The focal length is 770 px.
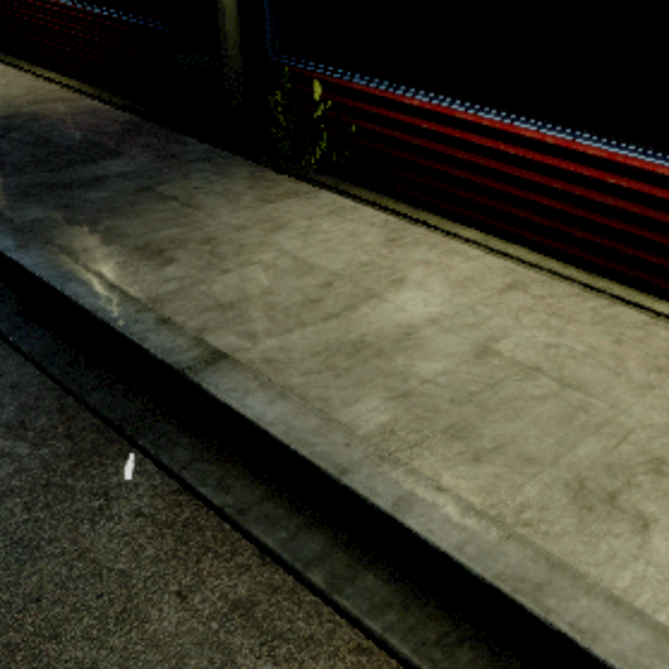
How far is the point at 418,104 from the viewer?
23.5 ft

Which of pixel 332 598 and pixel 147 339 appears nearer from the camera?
pixel 332 598

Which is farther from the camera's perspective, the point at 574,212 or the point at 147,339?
the point at 574,212

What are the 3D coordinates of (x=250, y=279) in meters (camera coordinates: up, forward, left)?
(0.37, 5.85, 0.57)

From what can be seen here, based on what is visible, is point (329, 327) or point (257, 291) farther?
point (257, 291)

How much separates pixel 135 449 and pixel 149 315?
3.67ft

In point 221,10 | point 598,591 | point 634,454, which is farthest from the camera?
point 221,10

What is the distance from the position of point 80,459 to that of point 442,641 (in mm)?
2322

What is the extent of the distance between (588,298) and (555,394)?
4.70 feet

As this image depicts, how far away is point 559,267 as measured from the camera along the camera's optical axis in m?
6.33

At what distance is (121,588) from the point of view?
11.6 feet

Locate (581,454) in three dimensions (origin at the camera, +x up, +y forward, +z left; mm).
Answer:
(-643, 3877, -1316)

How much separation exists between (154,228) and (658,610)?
5092 millimetres

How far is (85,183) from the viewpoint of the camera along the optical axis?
7.73m

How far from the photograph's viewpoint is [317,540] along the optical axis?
144 inches

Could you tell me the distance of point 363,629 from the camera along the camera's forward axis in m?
3.21

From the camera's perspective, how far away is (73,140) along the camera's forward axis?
29.5 feet

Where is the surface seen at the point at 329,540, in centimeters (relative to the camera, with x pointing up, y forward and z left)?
(-101, 366, 1)

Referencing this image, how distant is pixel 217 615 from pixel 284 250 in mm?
3505

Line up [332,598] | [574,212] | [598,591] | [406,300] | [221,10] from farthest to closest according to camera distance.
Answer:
[221,10], [574,212], [406,300], [332,598], [598,591]

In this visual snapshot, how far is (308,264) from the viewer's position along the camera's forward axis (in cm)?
609

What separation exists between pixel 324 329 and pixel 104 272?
1.82 meters

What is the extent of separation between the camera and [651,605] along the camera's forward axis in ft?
9.68
